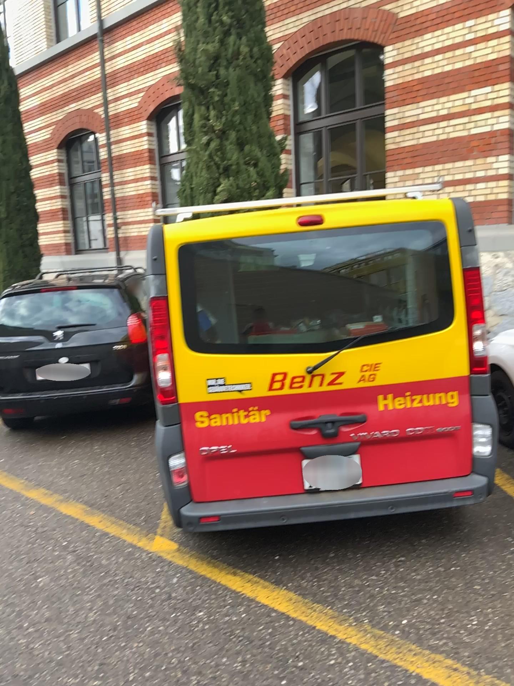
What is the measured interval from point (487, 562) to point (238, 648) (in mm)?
1363

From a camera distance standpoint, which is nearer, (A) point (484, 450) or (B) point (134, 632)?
(B) point (134, 632)

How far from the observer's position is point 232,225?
2.90 metres

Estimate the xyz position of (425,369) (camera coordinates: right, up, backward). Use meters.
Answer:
(0.87, -0.18, -2.93)

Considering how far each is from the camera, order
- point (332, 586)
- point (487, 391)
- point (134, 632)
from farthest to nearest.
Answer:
point (487, 391), point (332, 586), point (134, 632)

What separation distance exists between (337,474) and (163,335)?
1149mm

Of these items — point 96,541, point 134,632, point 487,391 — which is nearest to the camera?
point 134,632

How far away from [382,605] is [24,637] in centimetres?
165

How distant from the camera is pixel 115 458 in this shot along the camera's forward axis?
4.83 meters

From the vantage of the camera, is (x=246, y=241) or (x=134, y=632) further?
(x=246, y=241)

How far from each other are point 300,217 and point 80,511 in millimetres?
2504

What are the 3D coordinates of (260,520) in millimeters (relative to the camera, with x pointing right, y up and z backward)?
(20, -982, -3037)

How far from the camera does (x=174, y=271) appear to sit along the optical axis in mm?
2896

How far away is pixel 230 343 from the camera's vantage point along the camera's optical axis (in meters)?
2.89

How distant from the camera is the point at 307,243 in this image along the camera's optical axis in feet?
9.45

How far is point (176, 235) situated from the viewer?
9.38ft

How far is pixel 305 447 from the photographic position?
116 inches

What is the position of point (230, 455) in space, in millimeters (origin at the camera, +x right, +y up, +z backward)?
(-133, -620, -2947)

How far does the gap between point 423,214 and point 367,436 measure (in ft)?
3.80

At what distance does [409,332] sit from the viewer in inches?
114

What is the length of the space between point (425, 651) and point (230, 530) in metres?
1.39

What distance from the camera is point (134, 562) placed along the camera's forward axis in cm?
317

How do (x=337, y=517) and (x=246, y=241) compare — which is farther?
(x=337, y=517)
